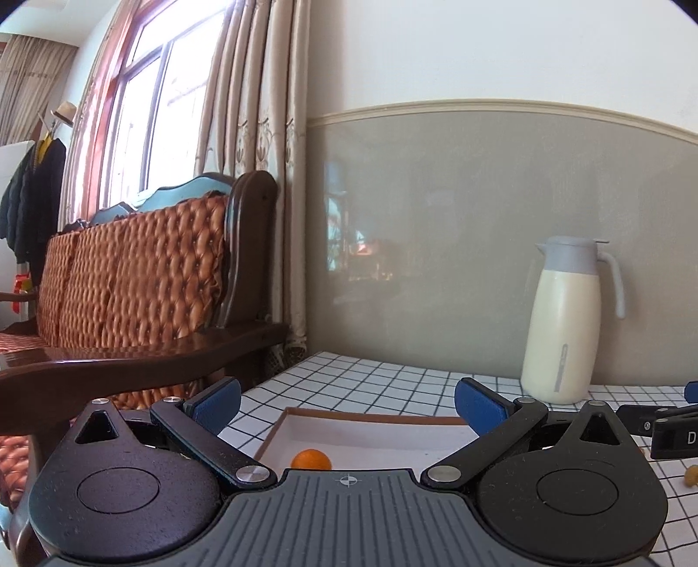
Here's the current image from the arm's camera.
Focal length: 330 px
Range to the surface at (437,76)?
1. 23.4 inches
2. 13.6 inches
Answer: 1
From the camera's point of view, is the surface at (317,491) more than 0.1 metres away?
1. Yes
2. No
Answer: 2
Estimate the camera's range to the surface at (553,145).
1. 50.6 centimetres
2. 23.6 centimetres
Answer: 1
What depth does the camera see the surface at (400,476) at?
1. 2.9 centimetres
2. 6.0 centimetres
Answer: 2
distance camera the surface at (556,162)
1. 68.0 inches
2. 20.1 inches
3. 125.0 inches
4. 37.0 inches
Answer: 2
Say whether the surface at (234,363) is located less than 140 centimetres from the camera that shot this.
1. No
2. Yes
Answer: 2
